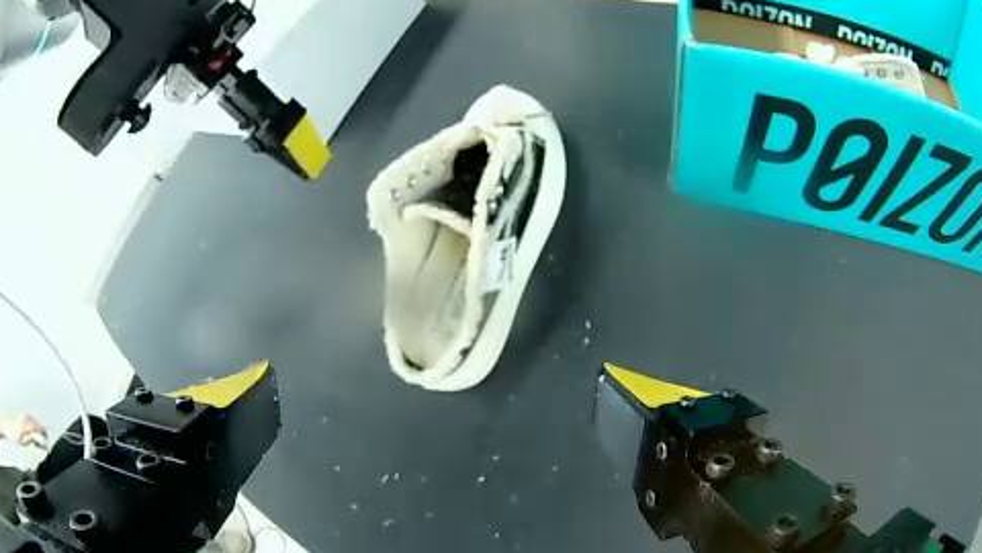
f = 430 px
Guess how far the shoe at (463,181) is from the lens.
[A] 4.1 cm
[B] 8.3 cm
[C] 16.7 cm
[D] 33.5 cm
D
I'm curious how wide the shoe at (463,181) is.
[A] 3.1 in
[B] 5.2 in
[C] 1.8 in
B
